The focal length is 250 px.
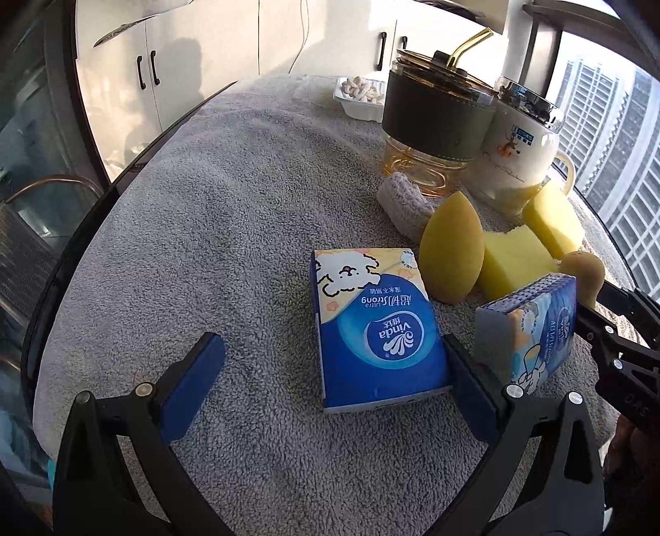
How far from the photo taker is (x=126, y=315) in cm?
11.3

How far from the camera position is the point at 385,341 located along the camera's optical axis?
0.09 meters

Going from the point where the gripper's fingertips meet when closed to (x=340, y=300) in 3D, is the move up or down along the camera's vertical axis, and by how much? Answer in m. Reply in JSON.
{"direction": "up", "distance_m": 0.020}

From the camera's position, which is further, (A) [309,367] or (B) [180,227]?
(B) [180,227]

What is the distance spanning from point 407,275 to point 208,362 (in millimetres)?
94

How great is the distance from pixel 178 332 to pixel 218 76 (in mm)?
795

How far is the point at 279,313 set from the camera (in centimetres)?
12.5

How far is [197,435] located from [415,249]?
16.2cm

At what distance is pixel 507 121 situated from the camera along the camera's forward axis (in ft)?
0.47

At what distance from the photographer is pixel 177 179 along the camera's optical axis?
7.70 inches

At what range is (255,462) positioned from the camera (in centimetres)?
8.0

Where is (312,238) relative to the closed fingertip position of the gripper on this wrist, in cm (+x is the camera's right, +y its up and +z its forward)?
(-0.9, 5.0, 2.7)

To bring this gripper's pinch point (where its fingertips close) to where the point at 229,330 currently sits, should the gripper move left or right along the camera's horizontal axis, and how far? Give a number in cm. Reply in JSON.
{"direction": "left", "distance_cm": 4.8}

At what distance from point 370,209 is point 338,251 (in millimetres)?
73

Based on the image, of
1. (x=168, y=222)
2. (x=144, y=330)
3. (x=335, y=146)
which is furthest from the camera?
(x=335, y=146)

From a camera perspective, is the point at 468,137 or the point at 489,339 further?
the point at 468,137

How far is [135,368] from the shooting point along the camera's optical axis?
0.315ft

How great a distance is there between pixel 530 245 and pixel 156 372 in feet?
0.79

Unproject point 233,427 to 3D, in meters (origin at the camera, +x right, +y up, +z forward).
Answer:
(-0.041, -0.071, 0.088)

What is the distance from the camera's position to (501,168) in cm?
17.0

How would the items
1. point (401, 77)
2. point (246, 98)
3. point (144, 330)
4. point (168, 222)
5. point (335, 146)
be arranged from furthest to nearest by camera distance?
point (246, 98) → point (335, 146) → point (168, 222) → point (401, 77) → point (144, 330)

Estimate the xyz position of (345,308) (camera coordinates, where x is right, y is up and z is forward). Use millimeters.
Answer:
(7, -18, 101)

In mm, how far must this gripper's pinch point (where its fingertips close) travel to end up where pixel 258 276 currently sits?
47

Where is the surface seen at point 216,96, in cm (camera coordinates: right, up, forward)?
(-21.8, 32.8, 38.7)

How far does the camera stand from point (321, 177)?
0.20 m

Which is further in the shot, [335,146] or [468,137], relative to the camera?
[335,146]

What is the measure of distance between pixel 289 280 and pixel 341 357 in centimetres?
6.0
